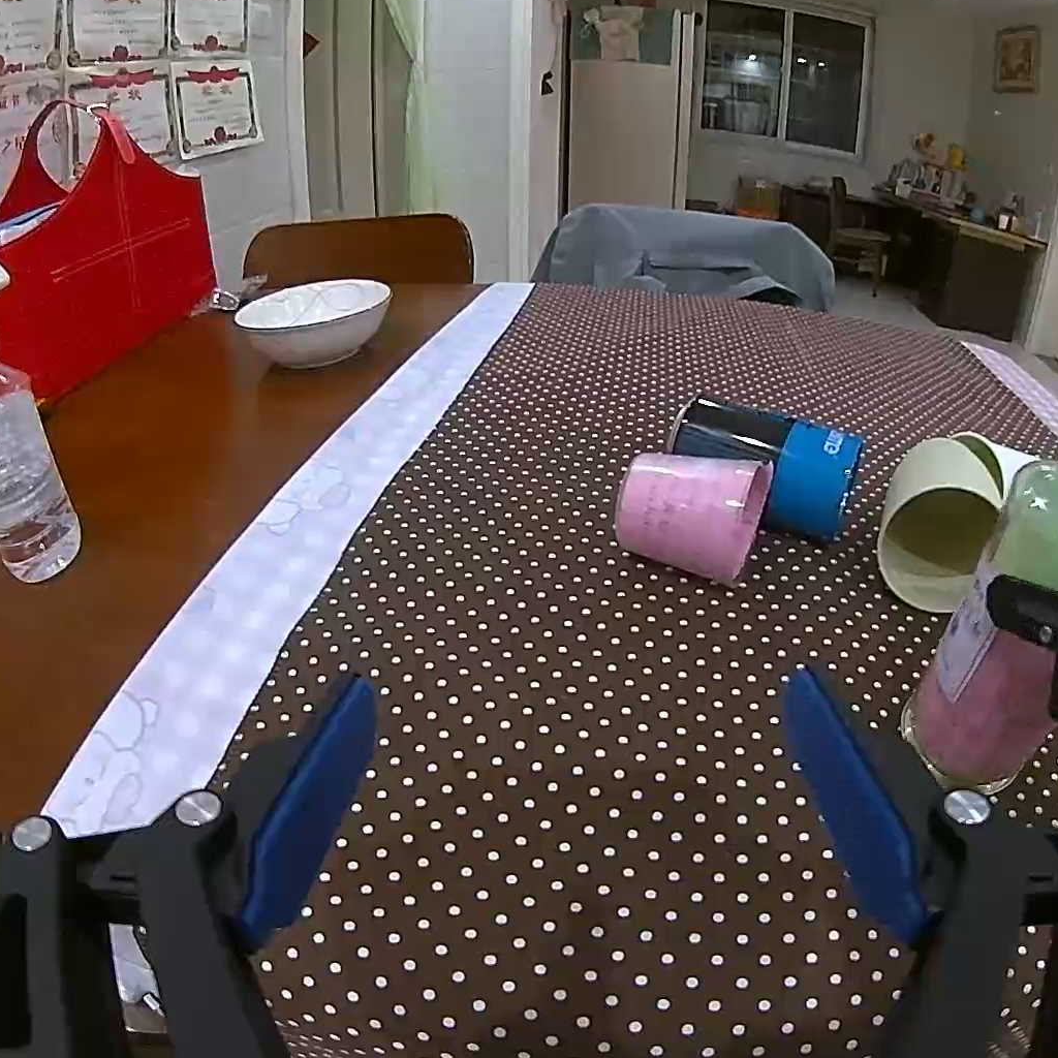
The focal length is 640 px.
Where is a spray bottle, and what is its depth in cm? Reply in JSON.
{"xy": [41, 539], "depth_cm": 30.6}
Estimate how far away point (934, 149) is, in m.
3.985
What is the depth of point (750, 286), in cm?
99.4
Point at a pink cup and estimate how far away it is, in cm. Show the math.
Position in the image: (689, 516)
Opposite edges: (671, 564), (704, 457)
Apparent size = sqrt((704 - 671)^2 + (564 - 457)^2) = 112 px
Physical size ≈ 5.7 cm
Distance = focal length * physical size / apparent size = 640 * 5.7 / 112 = 32.6 cm
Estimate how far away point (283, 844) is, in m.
0.069
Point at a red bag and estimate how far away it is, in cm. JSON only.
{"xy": [121, 265], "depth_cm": 62.4}
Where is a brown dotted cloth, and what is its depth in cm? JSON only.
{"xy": [581, 898], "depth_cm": 19.1}
